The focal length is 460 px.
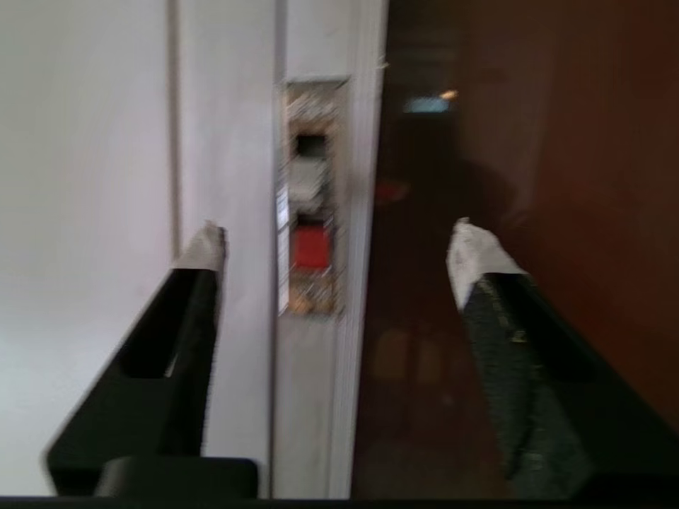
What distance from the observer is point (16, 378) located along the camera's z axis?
0.463 meters

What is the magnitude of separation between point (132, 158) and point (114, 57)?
0.086m

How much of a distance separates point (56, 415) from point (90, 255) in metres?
0.191

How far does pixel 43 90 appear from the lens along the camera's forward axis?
390 millimetres

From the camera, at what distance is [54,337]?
0.447m

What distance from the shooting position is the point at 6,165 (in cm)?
41.1

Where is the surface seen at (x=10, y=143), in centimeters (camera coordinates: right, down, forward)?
(-31.4, -10.6, 40.5)

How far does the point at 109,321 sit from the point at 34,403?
145 mm

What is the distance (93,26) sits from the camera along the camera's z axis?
1.214ft

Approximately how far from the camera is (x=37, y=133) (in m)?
0.400

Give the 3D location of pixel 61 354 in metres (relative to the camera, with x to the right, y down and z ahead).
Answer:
(-0.292, 0.105, 0.450)

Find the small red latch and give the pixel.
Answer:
(310, 247)

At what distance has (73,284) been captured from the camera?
432 millimetres

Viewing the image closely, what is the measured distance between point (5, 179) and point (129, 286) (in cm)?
16.1

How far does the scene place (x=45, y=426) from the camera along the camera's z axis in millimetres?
471
